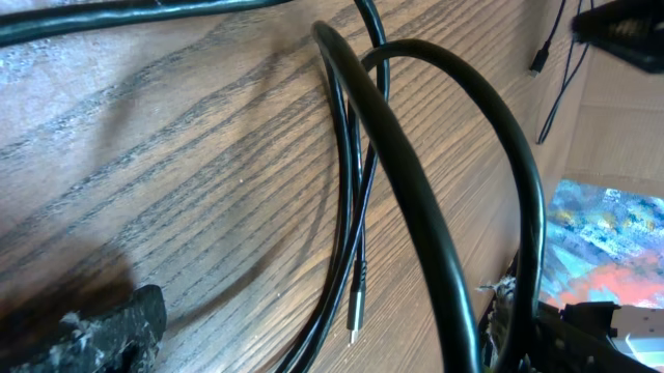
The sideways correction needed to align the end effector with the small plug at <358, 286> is 1.4 cm right.
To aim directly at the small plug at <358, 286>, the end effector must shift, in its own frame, down.
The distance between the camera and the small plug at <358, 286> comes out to 18.4 cm.
